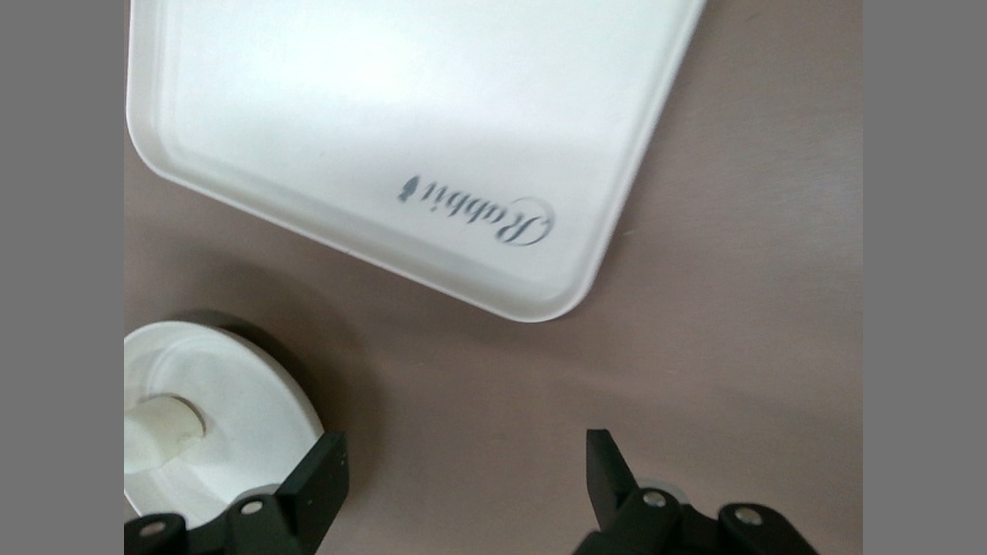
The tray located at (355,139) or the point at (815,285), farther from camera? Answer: the tray located at (355,139)
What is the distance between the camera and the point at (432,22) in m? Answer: 0.230 metres
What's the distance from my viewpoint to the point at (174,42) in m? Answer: 0.278 metres
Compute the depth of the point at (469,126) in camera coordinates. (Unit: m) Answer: 0.236 metres
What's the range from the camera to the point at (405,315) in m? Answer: 0.273 metres
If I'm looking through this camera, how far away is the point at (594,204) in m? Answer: 0.226 metres
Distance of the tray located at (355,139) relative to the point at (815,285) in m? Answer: 0.250 metres
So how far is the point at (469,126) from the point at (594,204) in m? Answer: 0.077 metres
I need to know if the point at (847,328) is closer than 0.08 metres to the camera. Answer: no
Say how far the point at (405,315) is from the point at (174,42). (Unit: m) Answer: 0.225 metres
